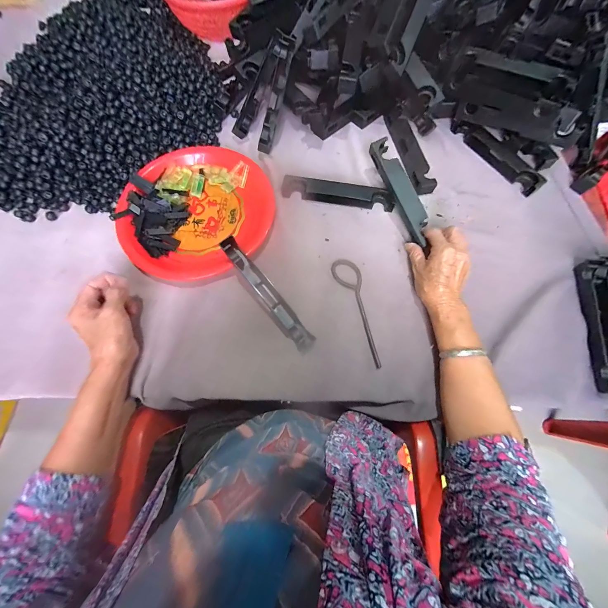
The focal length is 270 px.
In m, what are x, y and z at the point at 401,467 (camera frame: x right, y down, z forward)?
(0.160, 0.269, 0.446)

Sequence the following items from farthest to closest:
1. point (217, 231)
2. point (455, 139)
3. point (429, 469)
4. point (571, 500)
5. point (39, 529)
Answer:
point (571, 500), point (455, 139), point (217, 231), point (429, 469), point (39, 529)

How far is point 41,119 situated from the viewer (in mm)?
476

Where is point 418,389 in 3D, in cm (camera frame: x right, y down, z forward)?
(16.0, 12.0, 38.1)

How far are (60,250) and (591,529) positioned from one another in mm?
1594

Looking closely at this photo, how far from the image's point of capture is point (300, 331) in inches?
15.36

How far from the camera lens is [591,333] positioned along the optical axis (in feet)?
1.300

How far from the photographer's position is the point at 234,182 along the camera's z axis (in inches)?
19.59

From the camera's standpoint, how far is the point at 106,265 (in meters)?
0.476

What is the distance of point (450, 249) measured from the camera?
1.230ft

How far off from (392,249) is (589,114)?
390mm

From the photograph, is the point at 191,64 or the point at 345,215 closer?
the point at 345,215

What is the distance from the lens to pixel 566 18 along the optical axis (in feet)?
1.385

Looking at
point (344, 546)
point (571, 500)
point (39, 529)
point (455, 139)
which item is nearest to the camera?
point (344, 546)

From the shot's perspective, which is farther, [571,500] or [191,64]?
[571,500]

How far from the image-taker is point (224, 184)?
498 mm

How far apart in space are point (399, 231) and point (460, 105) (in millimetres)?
293

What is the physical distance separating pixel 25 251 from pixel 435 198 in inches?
28.55

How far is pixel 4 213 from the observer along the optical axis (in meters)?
0.492

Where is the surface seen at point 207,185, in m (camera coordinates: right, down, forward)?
(-0.176, -0.217, 0.496)

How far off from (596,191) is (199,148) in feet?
2.366

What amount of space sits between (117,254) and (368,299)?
442 millimetres

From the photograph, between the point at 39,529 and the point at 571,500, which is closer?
the point at 39,529
